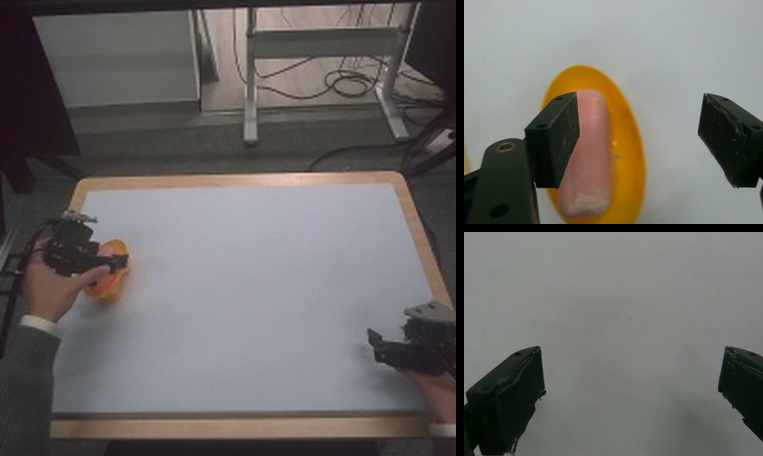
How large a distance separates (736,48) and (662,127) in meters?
0.144

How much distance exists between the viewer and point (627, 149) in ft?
0.539

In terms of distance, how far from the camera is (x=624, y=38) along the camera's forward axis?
0.242 meters

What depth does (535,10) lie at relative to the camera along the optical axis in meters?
0.253

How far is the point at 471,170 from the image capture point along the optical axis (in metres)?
0.190

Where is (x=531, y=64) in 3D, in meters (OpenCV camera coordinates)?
(-0.089, -0.052, 0.227)

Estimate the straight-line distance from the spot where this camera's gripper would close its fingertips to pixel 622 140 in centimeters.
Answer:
6.1

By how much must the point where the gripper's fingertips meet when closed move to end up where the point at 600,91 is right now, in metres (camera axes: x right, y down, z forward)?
(-0.028, -0.020, 0.062)

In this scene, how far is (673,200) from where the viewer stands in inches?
7.13

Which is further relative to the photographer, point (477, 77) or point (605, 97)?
point (477, 77)

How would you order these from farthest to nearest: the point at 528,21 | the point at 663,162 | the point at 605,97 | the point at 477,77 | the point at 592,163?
the point at 528,21 → the point at 477,77 → the point at 663,162 → the point at 605,97 → the point at 592,163

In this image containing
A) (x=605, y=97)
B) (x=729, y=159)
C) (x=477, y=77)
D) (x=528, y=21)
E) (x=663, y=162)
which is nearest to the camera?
(x=729, y=159)

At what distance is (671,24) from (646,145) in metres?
0.159

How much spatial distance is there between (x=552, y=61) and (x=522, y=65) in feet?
0.104

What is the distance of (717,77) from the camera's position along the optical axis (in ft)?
0.745

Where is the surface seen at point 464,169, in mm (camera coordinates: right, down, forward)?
(-135, 52, 192)

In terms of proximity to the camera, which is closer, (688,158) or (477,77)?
(688,158)

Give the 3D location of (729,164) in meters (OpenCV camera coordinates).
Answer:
(0.047, 0.022, 0.079)

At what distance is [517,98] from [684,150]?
177 mm

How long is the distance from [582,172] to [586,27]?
18.2 centimetres

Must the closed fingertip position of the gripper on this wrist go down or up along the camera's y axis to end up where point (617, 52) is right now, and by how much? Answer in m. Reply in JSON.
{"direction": "up", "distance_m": 0.071}

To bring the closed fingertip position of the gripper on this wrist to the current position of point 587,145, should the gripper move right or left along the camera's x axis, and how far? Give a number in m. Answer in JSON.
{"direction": "left", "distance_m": 0.033}

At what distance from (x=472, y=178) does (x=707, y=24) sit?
11.17 inches

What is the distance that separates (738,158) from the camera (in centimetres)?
7.4

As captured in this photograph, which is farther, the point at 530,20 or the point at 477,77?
the point at 530,20

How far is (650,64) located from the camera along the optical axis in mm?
231

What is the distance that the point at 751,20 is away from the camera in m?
0.258
